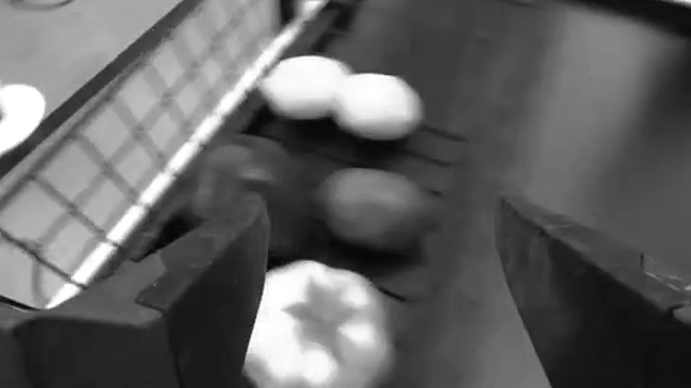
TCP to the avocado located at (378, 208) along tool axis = 16.8 cm.
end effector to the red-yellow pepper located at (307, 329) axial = 9.2 cm.
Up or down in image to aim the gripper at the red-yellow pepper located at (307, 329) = Down.
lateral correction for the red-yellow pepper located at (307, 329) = 2.8 cm left.
